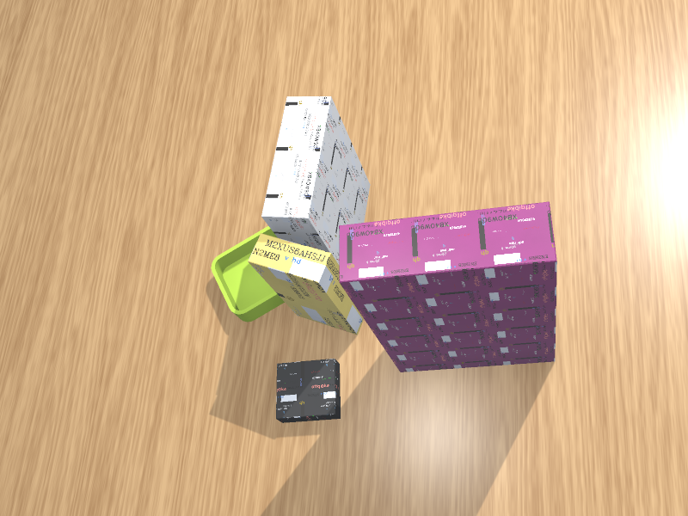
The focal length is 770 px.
The z-distance from the camera to the point at 574,49 is 1099 mm.
The box at pixel 456,286 lies at a distance from the point at 131,487 of about 554 mm.
The z-distance from the camera to the box at pixel 456,286 is 703 mm.
Between the point at 242,257 and the point at 467,347, the distance is 372 mm.
The point at 369,188 has a depth from the camera of 1088 mm.
